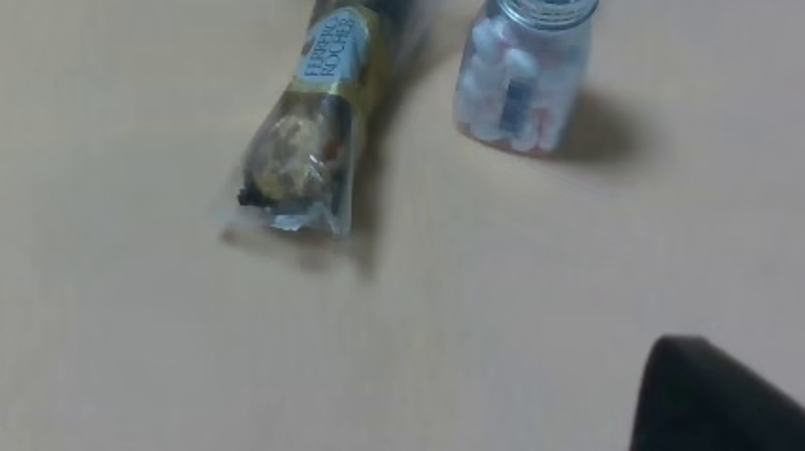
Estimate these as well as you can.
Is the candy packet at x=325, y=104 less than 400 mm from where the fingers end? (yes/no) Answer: yes
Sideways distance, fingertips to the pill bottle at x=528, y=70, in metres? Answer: right 0.09
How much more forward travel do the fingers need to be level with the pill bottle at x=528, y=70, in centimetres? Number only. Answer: 26
